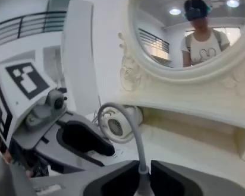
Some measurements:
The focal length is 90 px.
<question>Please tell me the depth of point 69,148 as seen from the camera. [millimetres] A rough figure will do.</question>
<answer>108</answer>
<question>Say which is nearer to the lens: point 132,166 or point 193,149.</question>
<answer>point 132,166</answer>
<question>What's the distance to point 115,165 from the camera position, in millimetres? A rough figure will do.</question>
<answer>79</answer>
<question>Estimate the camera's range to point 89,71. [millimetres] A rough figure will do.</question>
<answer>932</answer>
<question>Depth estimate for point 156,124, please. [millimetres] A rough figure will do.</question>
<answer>283</answer>
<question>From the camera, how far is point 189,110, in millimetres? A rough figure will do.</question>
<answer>146</answer>
